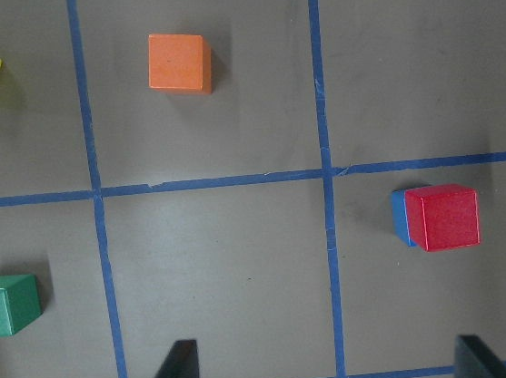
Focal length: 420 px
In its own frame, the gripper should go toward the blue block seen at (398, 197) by 0.09 m to the right and 0.03 m up.
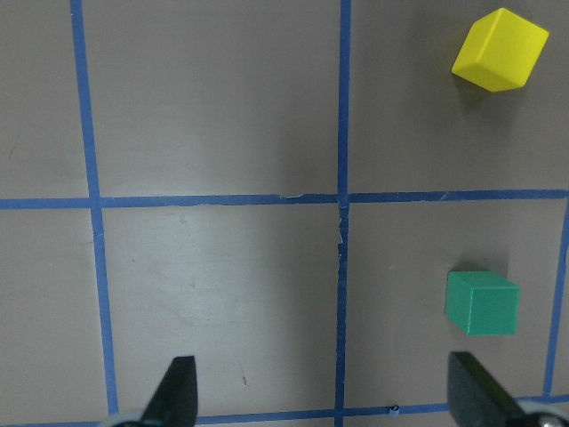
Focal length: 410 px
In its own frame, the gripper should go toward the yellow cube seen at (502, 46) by 0.17 m to the right and 0.18 m up.
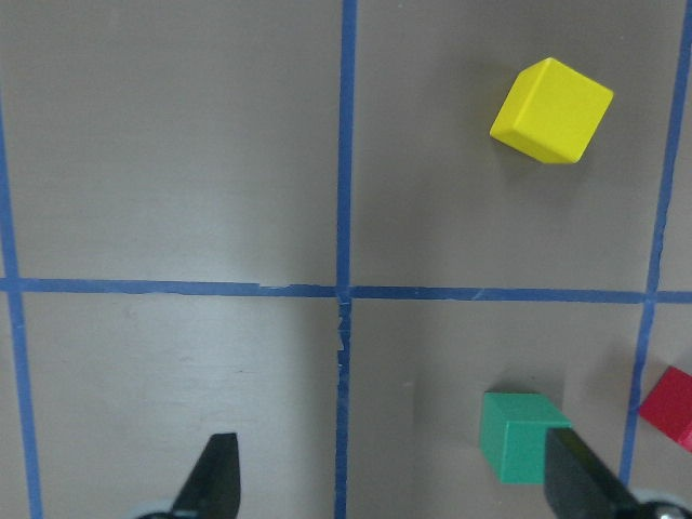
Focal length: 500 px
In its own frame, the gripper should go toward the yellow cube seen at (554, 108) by 0.12 m to the right and 0.14 m up.
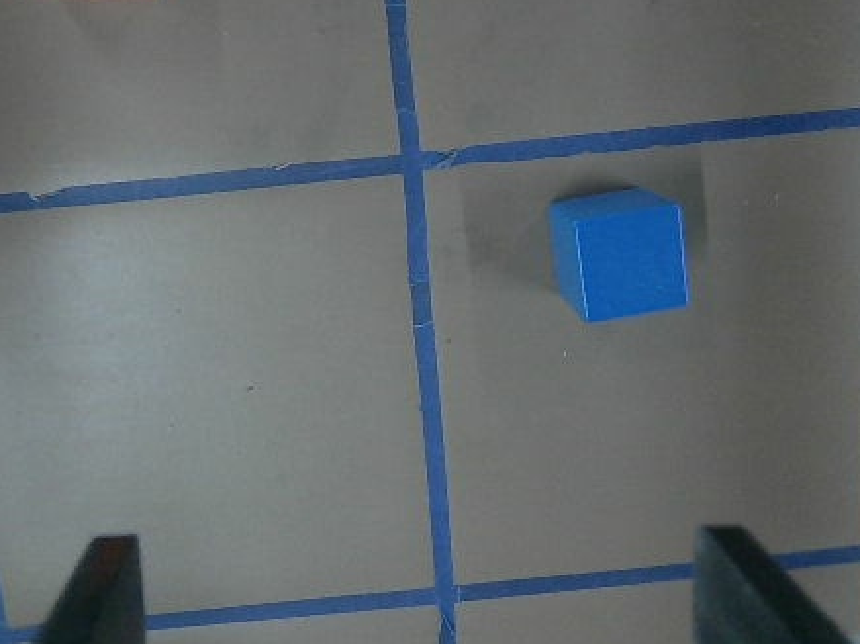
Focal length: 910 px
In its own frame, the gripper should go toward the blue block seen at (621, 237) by 0.11 m to the right and 0.02 m up.
